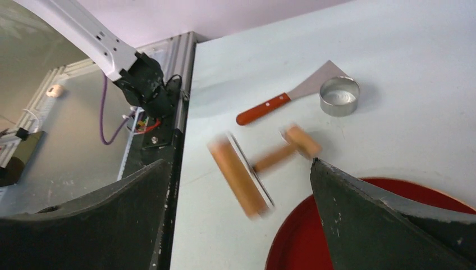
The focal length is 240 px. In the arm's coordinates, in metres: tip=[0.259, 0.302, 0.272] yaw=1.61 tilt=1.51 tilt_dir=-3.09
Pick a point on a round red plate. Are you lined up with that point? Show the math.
Round red plate: pixel (300, 251)
Spot straight below the gripper: (282, 245)
Error right in the image: about 0.023 m
Error up in the image: about -0.008 m
Image right, in the arm's axes = (cos(yaw), sin(yaw)) = (cos(1.61), sin(1.61)) = (-0.039, 0.999)
Image up, in the arm's axes = (-sin(yaw), cos(yaw)) = (-0.999, -0.039)
Move = error right * image right + error up * image up = 0.023 * (-0.039, 0.999) + (-0.008) * (-0.999, -0.039) = (0.007, 0.023) m
New position = tip + move = (0.259, 0.302) + (0.007, 0.023) = (0.266, 0.325) m
Distance to move = sqrt(0.007^2 + 0.023^2) = 0.024 m
Lined up (within 0.02 m)? 0.024 >= 0.02, so no
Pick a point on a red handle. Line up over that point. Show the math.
Red handle: pixel (268, 106)
Spot straight below the gripper: (282, 245)
Error right in the image: about -0.002 m
Error up in the image: about 0.256 m
Image right, in the arm's axes = (cos(yaw), sin(yaw)) = (cos(1.61), sin(1.61)) = (-0.039, 0.999)
Image up, in the arm's axes = (-sin(yaw), cos(yaw)) = (-0.999, -0.039)
Move = error right * image right + error up * image up = -0.002 * (-0.039, 0.999) + 0.256 * (-0.999, -0.039) = (-0.256, -0.012) m
New position = tip + move = (0.259, 0.302) + (-0.256, -0.012) = (0.003, 0.290) m
Distance to move = sqrt((-0.256)^2 + (-0.012)^2) = 0.256 m
Lined up before moving (within 0.02 m)? 0.256 >= 0.02, so no
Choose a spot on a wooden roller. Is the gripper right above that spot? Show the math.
Wooden roller: pixel (301, 143)
Spot straight below the gripper: (282, 245)
Error right in the image: about 0.048 m
Error up in the image: about 0.146 m
Image right, in the arm's axes = (cos(yaw), sin(yaw)) = (cos(1.61), sin(1.61)) = (-0.039, 0.999)
Image up, in the arm's axes = (-sin(yaw), cos(yaw)) = (-0.999, -0.039)
Move = error right * image right + error up * image up = 0.048 * (-0.039, 0.999) + 0.146 * (-0.999, -0.039) = (-0.148, 0.042) m
New position = tip + move = (0.259, 0.302) + (-0.148, 0.042) = (0.111, 0.344) m
Distance to move = sqrt((-0.148)^2 + 0.042^2) = 0.154 m
Lined up (within 0.02 m)? 0.154 >= 0.02, so no
